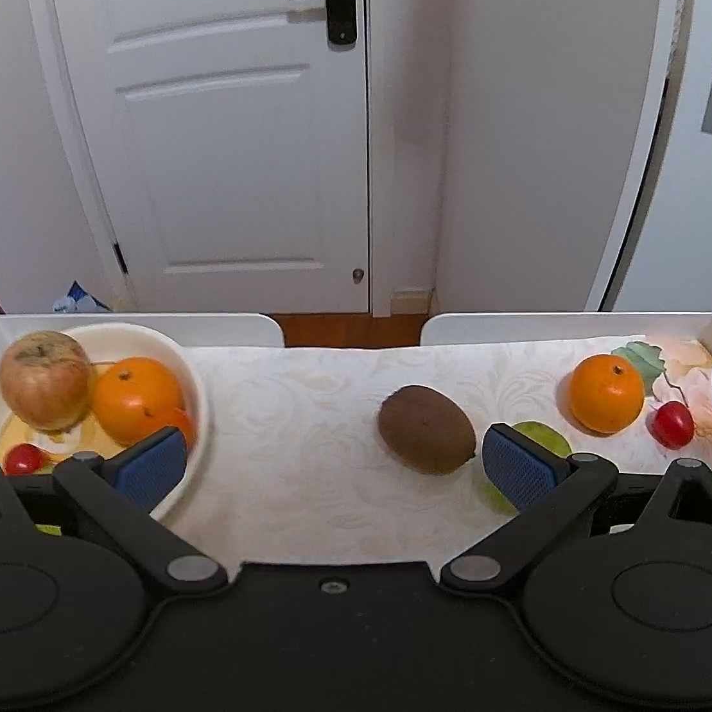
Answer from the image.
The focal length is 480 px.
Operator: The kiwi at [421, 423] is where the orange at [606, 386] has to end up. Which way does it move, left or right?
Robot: left
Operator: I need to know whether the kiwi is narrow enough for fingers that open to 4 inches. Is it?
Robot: yes
